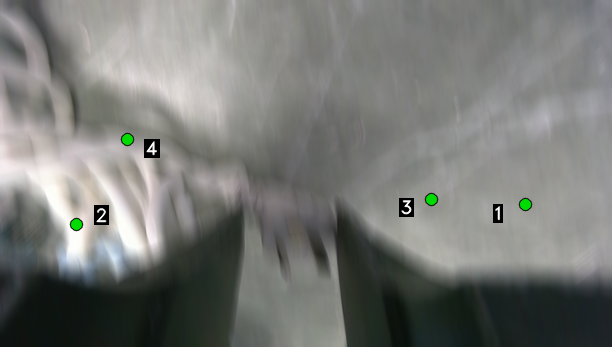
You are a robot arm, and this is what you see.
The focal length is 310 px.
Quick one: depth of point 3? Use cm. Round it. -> Looks like 18 cm.
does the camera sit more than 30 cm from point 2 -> no
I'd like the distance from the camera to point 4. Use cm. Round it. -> 14 cm or so.
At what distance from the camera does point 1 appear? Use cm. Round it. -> Looks like 18 cm.
